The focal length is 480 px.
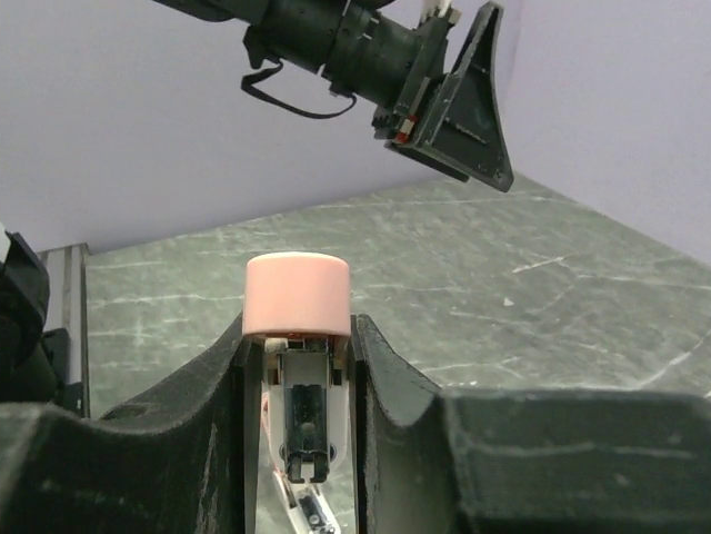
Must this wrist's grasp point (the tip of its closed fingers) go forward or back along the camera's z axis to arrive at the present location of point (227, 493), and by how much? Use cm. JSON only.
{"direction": "back", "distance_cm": 6.4}

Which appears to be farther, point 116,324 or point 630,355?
point 116,324

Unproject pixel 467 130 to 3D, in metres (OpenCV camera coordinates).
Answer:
(0.074, -0.091, 0.326)

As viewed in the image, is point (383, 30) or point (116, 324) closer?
point (383, 30)

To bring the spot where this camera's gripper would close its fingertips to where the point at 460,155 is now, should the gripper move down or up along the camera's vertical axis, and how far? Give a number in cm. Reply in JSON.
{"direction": "up", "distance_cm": 9.4}

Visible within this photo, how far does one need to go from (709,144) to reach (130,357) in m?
0.69

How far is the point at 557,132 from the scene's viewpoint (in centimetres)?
77.5

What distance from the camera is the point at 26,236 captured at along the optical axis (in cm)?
60.4

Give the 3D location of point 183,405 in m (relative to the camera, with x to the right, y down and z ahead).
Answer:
(-0.028, 0.022, 0.076)

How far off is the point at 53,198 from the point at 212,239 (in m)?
0.21

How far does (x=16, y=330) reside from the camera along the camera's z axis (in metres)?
0.33

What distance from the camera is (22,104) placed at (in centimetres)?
53.3

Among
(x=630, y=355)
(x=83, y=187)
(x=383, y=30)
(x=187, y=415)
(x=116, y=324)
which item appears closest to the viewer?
(x=187, y=415)

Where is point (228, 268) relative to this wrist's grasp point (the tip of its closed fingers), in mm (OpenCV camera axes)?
(-147, -16, 453)

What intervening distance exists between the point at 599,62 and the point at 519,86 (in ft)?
0.51

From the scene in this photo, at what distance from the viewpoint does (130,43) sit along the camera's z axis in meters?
0.55

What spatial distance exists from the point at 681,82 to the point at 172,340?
661 millimetres

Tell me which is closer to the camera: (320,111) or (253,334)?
(253,334)

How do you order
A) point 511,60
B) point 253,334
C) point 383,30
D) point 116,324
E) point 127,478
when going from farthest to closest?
point 511,60
point 116,324
point 383,30
point 253,334
point 127,478

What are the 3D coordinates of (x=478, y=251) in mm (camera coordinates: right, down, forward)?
(159, -20, 637)

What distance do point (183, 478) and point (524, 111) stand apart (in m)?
0.87

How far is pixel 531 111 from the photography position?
2.663 ft

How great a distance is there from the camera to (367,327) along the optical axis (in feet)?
0.41

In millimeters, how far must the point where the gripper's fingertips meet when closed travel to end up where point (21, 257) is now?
316

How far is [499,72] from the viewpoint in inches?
32.65

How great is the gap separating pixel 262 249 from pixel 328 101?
0.24 meters

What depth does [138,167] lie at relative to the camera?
0.63m
